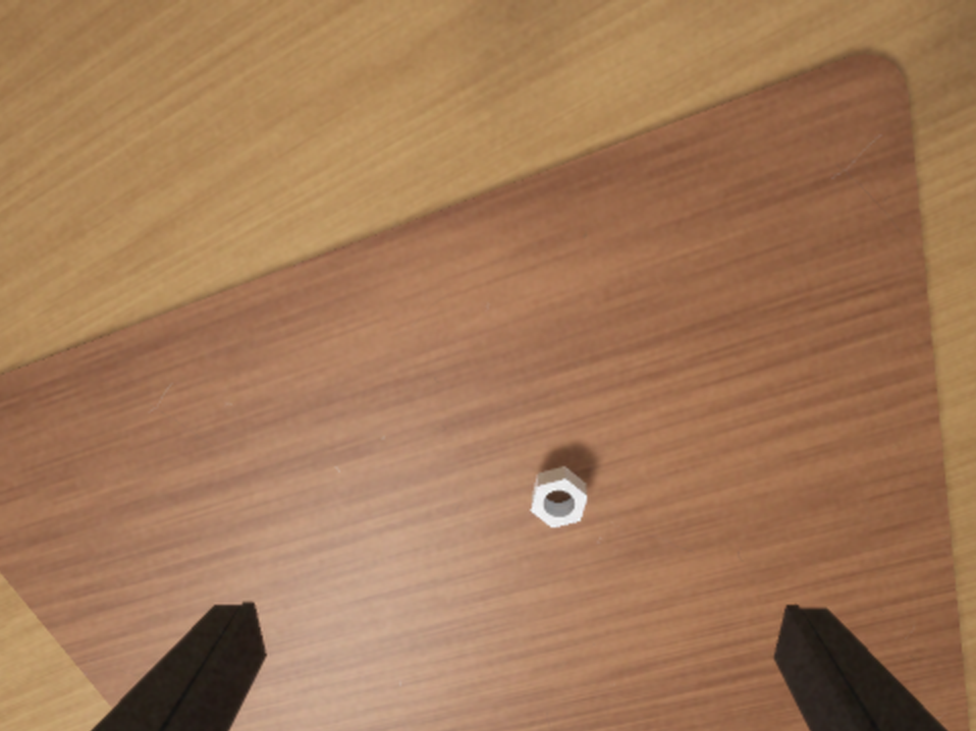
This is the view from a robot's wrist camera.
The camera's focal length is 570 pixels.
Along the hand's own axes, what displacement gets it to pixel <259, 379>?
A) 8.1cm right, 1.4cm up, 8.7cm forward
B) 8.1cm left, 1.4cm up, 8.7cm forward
B
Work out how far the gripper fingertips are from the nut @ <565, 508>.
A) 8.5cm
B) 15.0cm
A
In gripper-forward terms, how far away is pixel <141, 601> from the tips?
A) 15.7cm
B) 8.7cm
B
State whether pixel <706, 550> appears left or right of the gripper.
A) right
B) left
A
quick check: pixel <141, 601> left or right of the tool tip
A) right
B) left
B
